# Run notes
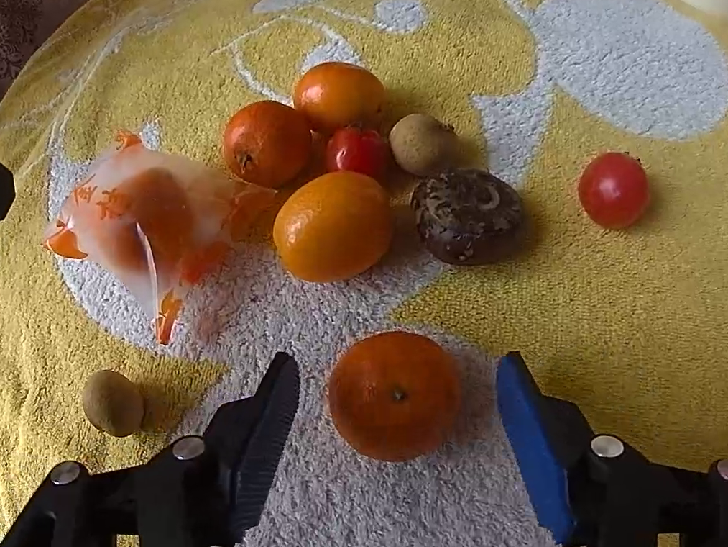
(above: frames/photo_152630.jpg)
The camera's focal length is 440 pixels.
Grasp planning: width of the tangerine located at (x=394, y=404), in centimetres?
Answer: I'd estimate 4.0 centimetres.
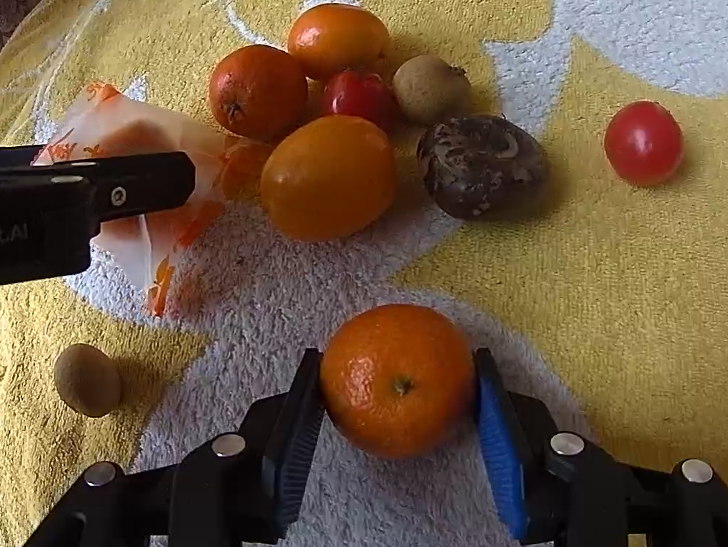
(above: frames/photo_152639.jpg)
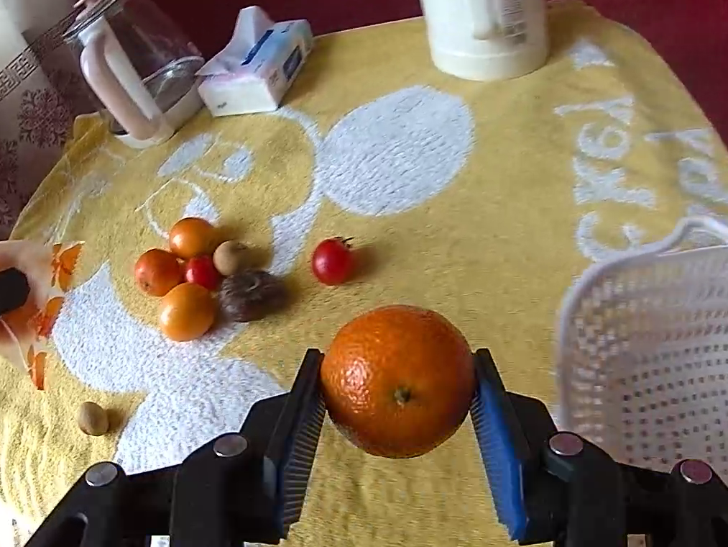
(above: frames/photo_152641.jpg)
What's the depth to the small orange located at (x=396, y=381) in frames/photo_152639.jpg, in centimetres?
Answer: Looks like 9.8 centimetres.
